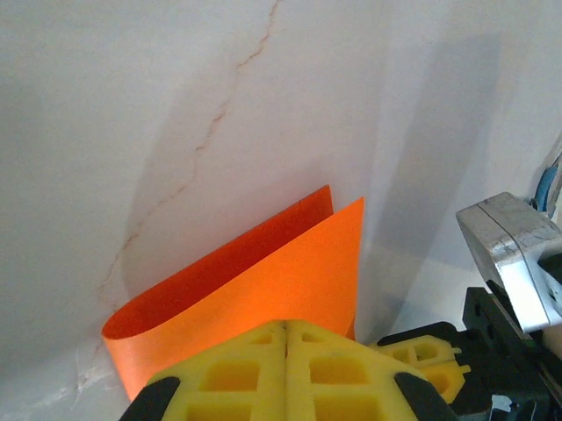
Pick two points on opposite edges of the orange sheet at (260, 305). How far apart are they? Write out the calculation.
Real size ~ 10.7 cm
Endpoints: (124, 384), (358, 249)
Apparent size = sqrt((358 - 124)**2 + (384 - 249)**2) = 270 px
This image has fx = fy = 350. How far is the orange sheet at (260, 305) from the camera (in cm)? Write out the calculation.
Depth = focal length * real size / apparent size = 350 * 10.7 / 270 = 13.9 cm
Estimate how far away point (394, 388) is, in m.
0.059
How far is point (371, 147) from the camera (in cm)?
15.9
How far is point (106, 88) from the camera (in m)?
0.083
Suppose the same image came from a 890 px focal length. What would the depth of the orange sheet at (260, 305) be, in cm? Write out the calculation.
Depth = focal length * real size / apparent size = 890 * 10.7 / 270 = 35.3 cm
